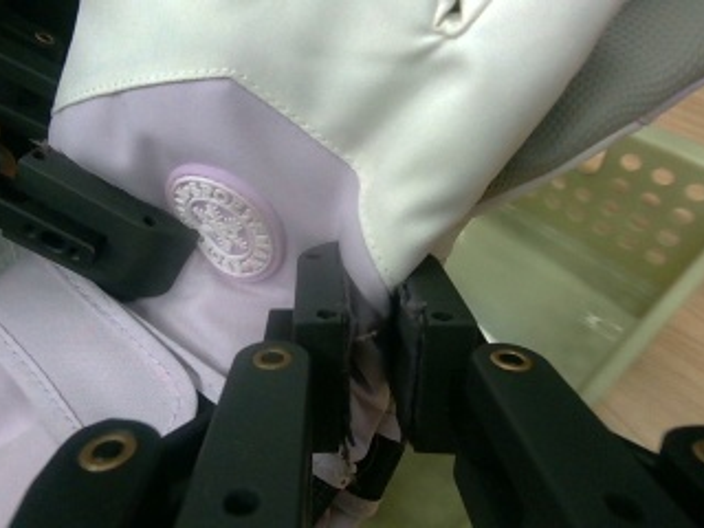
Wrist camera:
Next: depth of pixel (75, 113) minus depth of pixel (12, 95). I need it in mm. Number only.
-33
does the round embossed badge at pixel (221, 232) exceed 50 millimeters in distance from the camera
Yes
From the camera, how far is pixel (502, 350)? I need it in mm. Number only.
75
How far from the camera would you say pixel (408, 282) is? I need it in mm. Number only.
94
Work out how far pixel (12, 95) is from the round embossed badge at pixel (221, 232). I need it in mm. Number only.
82
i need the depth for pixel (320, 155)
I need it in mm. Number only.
94
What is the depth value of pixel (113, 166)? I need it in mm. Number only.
98
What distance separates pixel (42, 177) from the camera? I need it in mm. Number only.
100
